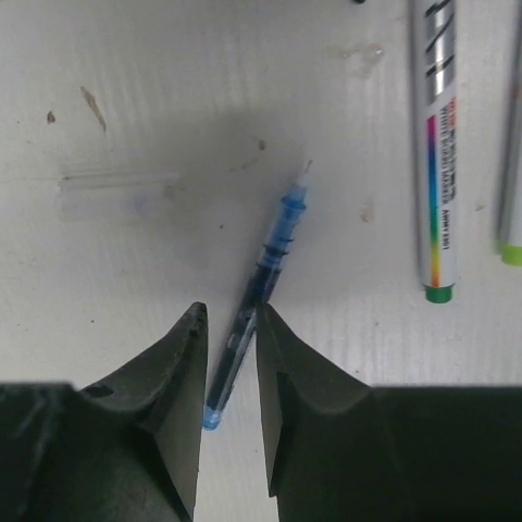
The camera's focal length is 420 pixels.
In a left-right mirrored copy of the photo, which side of the green cap at 516,256 is the pen at 264,276 on, right or left?
A) left B) right
-> B)
To get the pen at 264,276 sliding away from the green cap at 516,256, which side of it do I hit, left or right, camera view?
A) right B) left
-> A)
